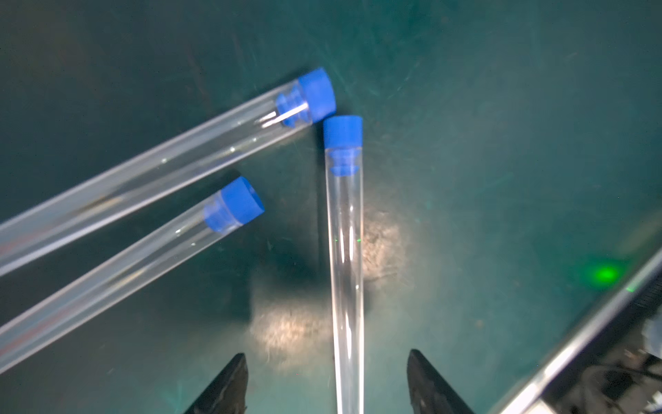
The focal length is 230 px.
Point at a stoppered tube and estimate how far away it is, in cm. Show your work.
Position in the image: (345, 268)
Edge pixels: (330, 265), (362, 264)
Apparent size = √((362 − 330)² + (265 − 264)²) = 32 px
True size ≈ 1.6 cm
Distance = focal length × true size / apparent size = 230 × 1.6 / 32 = 11.5 cm
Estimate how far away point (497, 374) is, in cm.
15.1
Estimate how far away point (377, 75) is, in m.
0.100
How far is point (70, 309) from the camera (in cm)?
9.8
